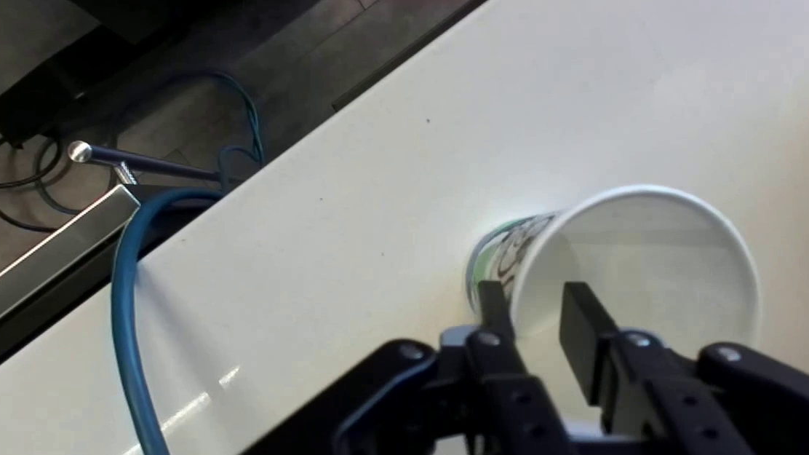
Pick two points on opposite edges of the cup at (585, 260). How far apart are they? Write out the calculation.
Actual size ≈ 12.1 cm
Opposite edges: (474, 249), (757, 277)
Size in pixels = sqrt((757 - 474)^2 + (277 - 249)^2) = 284 px
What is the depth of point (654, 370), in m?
0.113
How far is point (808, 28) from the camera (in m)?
0.286
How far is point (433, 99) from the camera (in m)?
0.255
